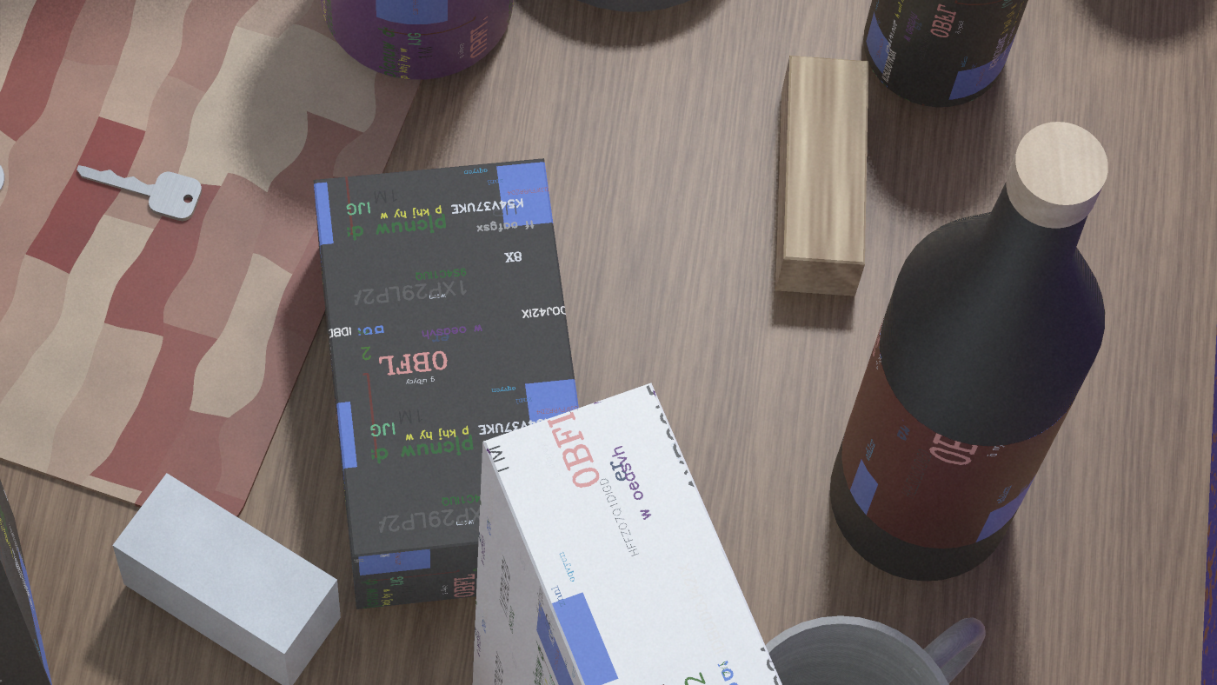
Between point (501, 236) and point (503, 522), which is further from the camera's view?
point (501, 236)

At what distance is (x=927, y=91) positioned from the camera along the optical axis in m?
1.287

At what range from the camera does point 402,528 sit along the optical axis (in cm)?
114.3

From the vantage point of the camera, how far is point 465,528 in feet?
3.755

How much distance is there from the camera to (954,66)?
4.152ft

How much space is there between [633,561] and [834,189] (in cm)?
35.6

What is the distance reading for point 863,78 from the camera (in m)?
1.272

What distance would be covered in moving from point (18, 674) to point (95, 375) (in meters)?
0.145

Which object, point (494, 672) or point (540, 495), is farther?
point (494, 672)

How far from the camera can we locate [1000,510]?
1.155 meters

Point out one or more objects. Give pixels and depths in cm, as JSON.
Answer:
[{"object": "bottle", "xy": [974, 368], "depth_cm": 103.7}]

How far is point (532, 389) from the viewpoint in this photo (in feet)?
3.836

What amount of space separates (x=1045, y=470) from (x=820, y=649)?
0.158 meters

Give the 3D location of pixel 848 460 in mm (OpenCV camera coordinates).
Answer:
(95, 47, 1178)

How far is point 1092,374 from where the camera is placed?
49.55 inches

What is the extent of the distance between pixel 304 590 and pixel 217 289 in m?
0.161

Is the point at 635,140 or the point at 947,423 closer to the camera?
the point at 947,423

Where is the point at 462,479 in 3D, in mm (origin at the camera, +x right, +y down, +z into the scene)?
(-56, 53, 1153)
